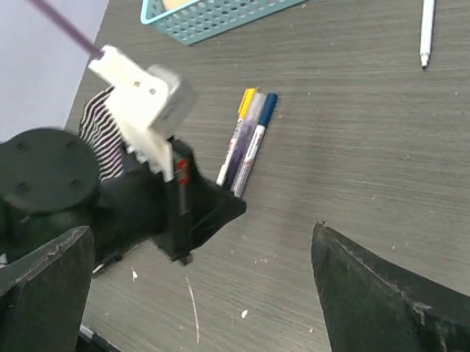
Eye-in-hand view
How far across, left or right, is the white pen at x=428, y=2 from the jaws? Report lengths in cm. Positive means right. +22.4
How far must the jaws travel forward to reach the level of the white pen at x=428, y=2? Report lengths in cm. 32.7
